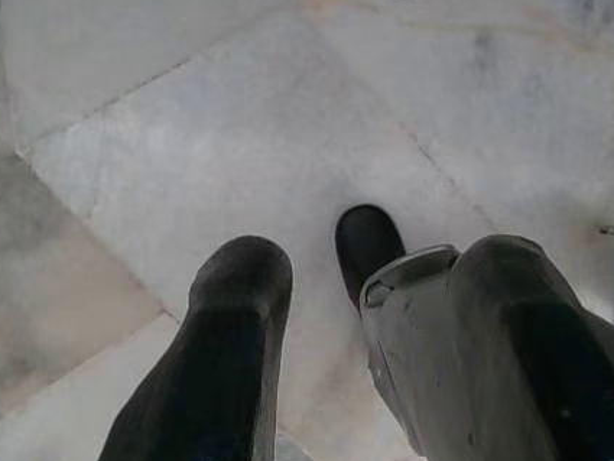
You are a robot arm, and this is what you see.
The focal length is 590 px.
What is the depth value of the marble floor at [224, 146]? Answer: about 23.9 inches
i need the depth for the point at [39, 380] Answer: about 24.9 inches
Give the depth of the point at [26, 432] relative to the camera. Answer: about 25.1 inches
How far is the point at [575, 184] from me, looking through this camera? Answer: about 23.5 inches
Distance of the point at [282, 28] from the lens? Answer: about 23.3 inches
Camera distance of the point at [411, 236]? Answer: about 24.0 inches
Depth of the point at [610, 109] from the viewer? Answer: about 23.2 inches
